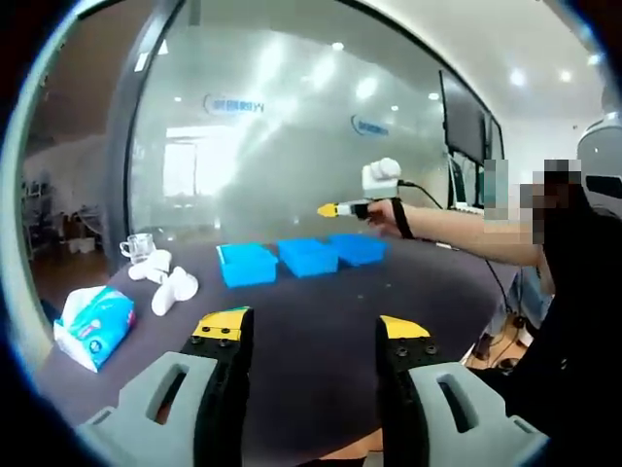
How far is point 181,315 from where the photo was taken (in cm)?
26.1

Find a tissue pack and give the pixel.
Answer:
(94, 326)

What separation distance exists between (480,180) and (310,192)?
1279 mm

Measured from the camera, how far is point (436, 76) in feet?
3.79

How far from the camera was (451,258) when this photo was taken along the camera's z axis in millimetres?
577

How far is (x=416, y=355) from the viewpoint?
0.07 m

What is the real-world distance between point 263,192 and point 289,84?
1.524 feet

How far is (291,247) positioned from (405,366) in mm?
545

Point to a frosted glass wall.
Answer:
(292,146)

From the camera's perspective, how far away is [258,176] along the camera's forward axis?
0.72 metres

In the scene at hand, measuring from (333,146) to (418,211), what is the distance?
60.3cm

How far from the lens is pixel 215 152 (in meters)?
0.63

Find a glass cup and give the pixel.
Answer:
(136, 246)

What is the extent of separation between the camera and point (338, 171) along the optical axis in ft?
2.85

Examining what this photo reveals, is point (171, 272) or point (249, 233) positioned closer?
point (171, 272)

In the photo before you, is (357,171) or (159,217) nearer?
(159,217)

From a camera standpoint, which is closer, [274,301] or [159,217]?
[274,301]

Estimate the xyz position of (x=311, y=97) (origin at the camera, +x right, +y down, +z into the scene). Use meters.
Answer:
(-0.023, -0.540, 0.751)

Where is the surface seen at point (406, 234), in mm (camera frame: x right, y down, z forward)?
(167, 17, 359)

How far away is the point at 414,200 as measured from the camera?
1143 millimetres
